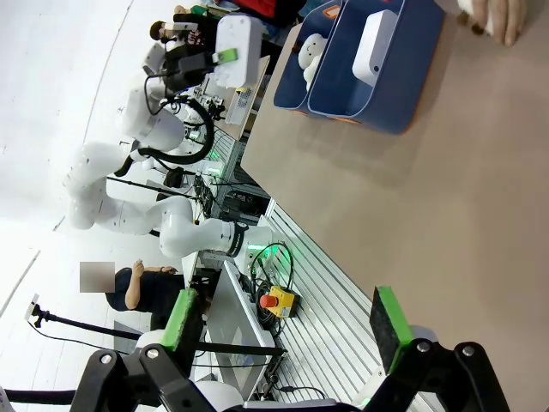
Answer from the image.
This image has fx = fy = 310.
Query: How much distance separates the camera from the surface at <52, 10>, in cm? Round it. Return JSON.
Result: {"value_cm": 274}
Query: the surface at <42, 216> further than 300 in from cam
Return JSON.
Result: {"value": false}
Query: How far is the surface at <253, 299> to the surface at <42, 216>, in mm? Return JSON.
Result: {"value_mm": 4288}
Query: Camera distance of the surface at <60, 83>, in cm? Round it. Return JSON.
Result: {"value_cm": 318}
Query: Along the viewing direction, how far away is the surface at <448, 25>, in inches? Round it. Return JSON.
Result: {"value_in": 15}
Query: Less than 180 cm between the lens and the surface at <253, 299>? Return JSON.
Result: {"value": true}
